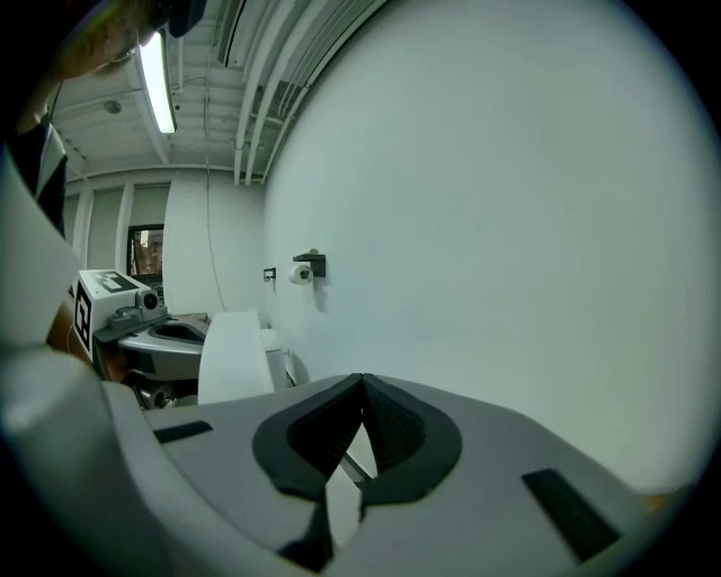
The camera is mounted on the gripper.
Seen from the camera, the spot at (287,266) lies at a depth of 119.7 cm.
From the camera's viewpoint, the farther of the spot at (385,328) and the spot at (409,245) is the spot at (385,328).
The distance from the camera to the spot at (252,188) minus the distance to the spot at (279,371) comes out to 127.8 cm.
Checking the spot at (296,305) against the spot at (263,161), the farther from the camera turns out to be the spot at (263,161).
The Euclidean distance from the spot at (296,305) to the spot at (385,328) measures 78.6 cm.
